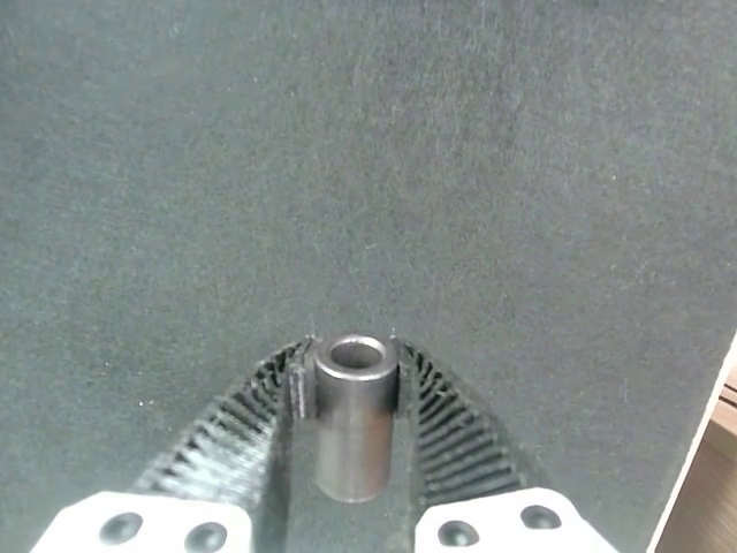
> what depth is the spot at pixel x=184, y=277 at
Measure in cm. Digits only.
19.6
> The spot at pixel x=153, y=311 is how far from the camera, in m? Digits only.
0.199
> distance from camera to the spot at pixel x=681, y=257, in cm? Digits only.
17.8
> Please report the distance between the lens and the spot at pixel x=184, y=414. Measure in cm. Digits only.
20.1
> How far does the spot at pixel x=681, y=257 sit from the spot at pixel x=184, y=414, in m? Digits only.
0.187
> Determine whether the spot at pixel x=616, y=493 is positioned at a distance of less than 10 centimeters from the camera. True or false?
false
